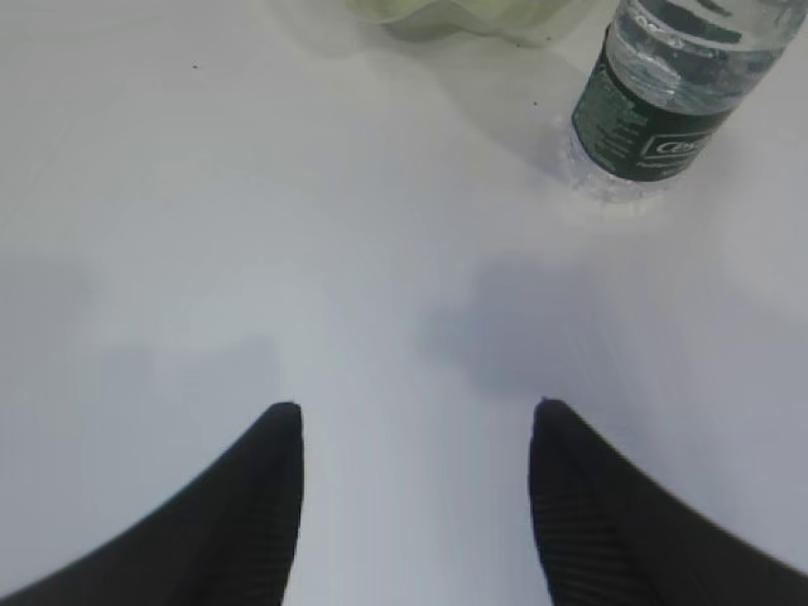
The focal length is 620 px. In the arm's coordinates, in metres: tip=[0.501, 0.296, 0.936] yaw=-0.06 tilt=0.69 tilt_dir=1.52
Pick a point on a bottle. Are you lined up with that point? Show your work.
Bottle: at (669, 102)
Going straight down, the gripper lands at: (413, 470)
Gap right in the image ≈ 0.096 m
Gap up in the image ≈ 0.131 m
Image right, in the arm's axes = (cos(yaw), sin(yaw)) = (cos(-0.06), sin(-0.06)) = (0.998, -0.060)
Image up, in the arm's axes = (-sin(yaw), cos(yaw)) = (0.060, 0.998)
Move = gap right · image right + gap up · image up = 0.096 · (0.998, -0.060) + 0.131 · (0.060, 0.998) = (0.104, 0.125) m
Goal = tip + move = (0.501, 0.296) + (0.104, 0.125) = (0.605, 0.421) m
Distance to move = √(0.104² + 0.125²) = 0.163 m
Lined up (within 0.02 m)? 0.163 ≥ 0.02, so no
